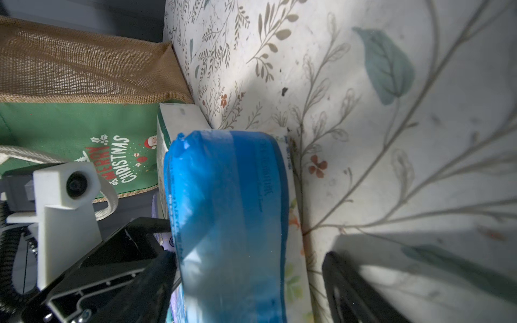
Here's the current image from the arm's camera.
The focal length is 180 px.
The bright blue tissue pack at (225, 177) — depth?
about 3 inches

Which vertical way does the arm shift, in its camera's picture, to aim straight at the bright blue tissue pack at (225, 177)?
up

The bright blue tissue pack at (225, 177), left of the hand or right of it?
left

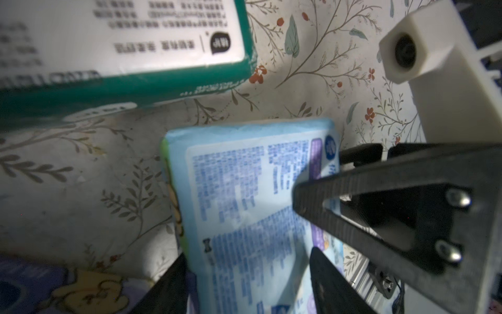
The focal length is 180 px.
The light blue tissue pack at (236, 168) — depth?
about 3 inches

Which vertical way does the arm shift, in its camera's picture, to aim straight at the light blue tissue pack at (236, 168)?
up

